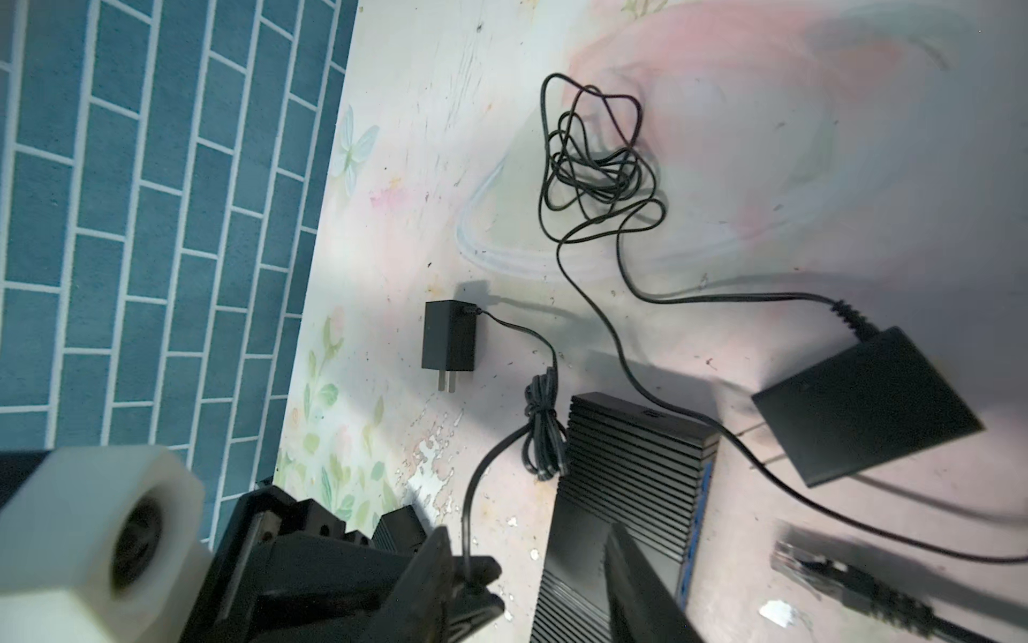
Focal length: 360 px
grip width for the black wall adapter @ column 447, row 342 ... 4 centimeters
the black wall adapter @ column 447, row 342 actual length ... 7 centimeters
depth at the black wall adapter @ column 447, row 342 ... 26 centimeters
